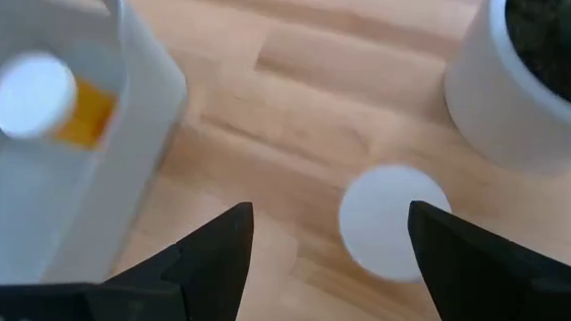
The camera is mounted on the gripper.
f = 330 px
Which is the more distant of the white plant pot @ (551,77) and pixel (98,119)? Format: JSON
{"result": "pixel (98,119)"}
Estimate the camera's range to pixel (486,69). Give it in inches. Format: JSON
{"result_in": 5.7}
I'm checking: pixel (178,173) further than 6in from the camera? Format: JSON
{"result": true}
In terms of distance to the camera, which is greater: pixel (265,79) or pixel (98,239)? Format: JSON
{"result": "pixel (265,79)"}
